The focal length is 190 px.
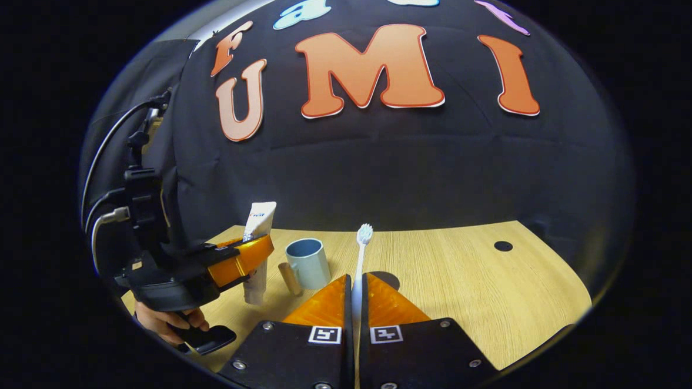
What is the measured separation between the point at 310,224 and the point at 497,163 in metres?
0.613

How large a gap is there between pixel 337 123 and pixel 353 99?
8.5 centimetres

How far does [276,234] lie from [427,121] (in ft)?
2.011

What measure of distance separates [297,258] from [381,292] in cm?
23.5

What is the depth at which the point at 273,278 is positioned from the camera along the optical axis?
1.248ft

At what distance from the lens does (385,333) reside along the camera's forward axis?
0.198ft

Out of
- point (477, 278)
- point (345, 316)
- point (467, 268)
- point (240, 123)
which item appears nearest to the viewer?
point (345, 316)

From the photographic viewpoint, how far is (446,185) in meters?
0.442

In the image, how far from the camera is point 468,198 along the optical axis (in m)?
0.439

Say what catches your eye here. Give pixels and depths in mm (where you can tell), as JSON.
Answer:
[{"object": "dark round flat coaster", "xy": [387, 279]}, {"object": "white slim toothbrush", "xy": [360, 257]}, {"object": "wooden handle", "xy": [290, 278], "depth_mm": 306}, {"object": "tube", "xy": [261, 220]}]

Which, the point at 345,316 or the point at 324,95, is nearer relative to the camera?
the point at 345,316

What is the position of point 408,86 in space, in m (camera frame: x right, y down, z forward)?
(0.142, -0.284, 0.349)

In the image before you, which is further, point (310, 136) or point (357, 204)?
point (357, 204)

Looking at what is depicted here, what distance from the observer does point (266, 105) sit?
48.2 cm

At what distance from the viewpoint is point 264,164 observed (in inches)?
22.65

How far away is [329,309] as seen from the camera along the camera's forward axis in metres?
0.091

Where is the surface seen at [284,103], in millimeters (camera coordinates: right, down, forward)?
(-179, -298, 463)

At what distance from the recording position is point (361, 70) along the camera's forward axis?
36.1 cm
